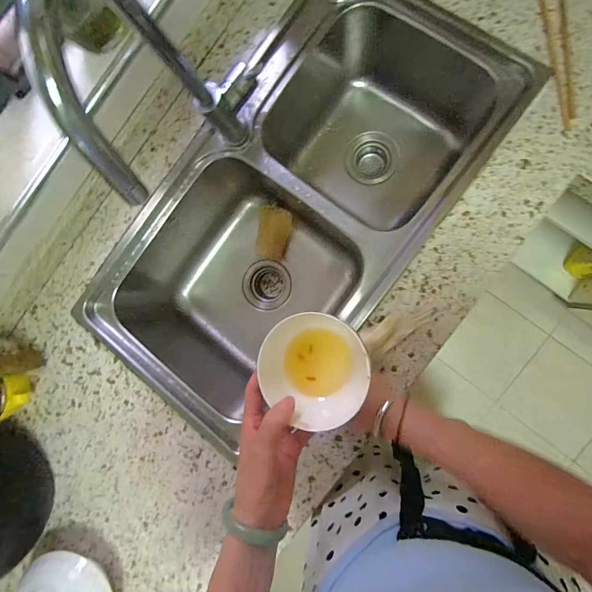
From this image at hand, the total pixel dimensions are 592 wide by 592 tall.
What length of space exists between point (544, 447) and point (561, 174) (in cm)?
106.1

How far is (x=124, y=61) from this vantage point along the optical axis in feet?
1.547

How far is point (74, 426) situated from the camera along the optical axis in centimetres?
61.2

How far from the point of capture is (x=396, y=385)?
510 mm

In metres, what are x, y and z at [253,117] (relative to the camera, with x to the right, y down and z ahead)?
(-0.069, -0.295, 0.541)

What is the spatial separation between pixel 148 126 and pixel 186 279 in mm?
312

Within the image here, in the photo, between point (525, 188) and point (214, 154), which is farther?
point (214, 154)

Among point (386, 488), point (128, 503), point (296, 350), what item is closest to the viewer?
point (296, 350)

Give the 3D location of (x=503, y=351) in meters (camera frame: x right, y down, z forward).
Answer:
(0.719, 0.184, 1.182)

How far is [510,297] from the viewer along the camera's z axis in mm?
1145

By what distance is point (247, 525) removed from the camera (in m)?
0.338

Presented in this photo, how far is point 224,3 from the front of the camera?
0.510 m

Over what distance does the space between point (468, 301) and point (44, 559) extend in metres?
0.749

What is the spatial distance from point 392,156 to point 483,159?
245 millimetres

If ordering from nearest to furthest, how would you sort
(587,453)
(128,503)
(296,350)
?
(296,350) → (128,503) → (587,453)

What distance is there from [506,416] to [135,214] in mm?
1268

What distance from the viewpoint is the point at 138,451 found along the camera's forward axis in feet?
1.940

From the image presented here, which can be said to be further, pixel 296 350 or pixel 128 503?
pixel 128 503

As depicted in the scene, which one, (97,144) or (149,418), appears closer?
(97,144)

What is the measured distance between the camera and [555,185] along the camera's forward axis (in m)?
0.459

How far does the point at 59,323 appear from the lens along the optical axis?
2.016 ft

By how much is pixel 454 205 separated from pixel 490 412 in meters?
0.963

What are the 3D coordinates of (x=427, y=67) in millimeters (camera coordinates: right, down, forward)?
(262, -455, 630)
